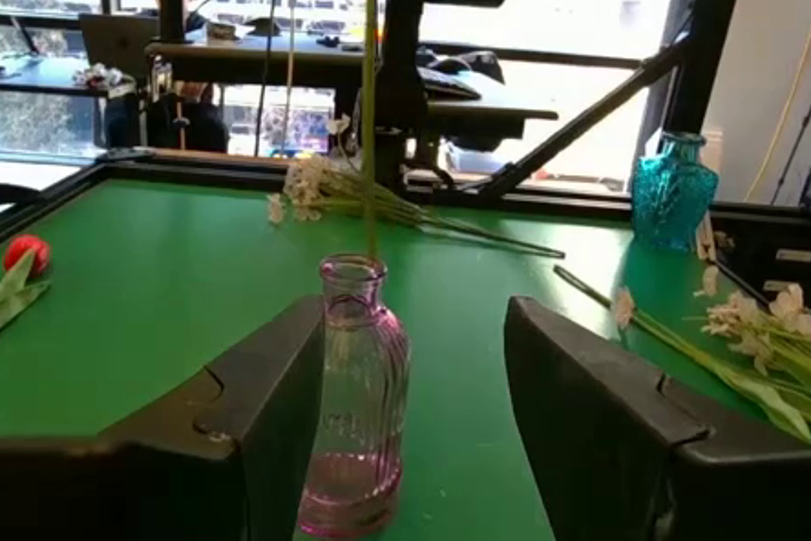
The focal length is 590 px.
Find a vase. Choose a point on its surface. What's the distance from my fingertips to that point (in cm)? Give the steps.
Where the fingertips would meet: at (420, 321), depth: about 11.0 cm
Vase: at (674, 187), depth: about 67.0 cm
Ahead = object depth - fingertip depth = 67.0 - 11.0 = 56.0 cm
Right of the fingertips: about 34.2 cm
Down from the fingertips: about -5.4 cm
Distance = sqrt(ahead^2 + right^2 + down^2) = sqrt(56.0^2 + 34.2^2 + (-5.4)^2) = 65.8 cm
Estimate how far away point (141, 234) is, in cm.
60.6
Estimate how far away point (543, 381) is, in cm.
8.7
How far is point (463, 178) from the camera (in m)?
0.823
